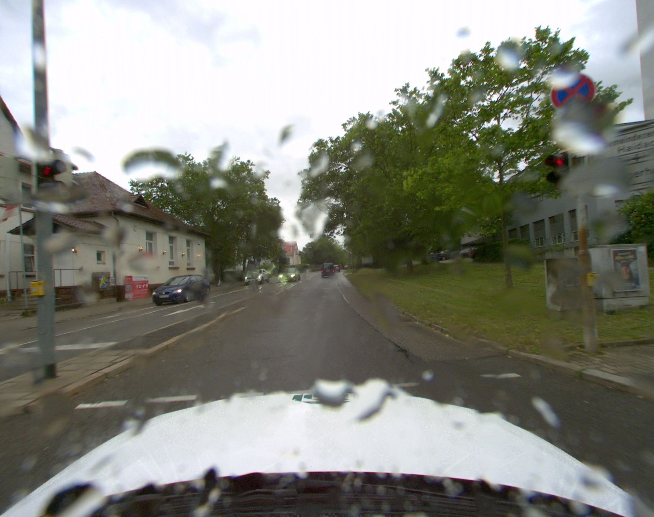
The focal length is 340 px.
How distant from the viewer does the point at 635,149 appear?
4971mm

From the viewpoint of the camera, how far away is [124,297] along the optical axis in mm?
20096

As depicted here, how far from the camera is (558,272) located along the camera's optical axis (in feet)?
23.5

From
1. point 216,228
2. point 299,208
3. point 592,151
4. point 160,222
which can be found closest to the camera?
point 592,151

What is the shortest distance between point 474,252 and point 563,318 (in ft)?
137

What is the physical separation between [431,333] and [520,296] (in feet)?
15.5

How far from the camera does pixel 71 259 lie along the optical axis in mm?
17647

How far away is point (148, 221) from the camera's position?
22638 millimetres

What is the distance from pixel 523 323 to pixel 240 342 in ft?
18.5

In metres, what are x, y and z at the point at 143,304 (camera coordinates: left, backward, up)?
(10.14, -18.34, -2.48)

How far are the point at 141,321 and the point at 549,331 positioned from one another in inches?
438

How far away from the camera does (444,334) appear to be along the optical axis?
7.49 meters

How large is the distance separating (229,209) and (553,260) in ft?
111

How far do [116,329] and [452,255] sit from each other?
54.4 meters

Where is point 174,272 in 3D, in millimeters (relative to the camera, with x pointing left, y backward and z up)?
(12099, -26470, -1087)

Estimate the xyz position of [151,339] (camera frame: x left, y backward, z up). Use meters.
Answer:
(3.54, -6.69, -1.61)

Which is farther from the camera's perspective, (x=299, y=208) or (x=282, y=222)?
(x=282, y=222)

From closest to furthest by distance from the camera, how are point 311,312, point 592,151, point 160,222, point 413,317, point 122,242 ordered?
point 592,151
point 413,317
point 311,312
point 122,242
point 160,222

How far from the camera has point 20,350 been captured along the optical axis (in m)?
7.20

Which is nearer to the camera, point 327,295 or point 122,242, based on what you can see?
point 327,295

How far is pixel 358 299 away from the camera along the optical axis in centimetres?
1544

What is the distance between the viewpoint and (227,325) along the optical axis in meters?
8.73

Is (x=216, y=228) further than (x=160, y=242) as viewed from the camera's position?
Yes
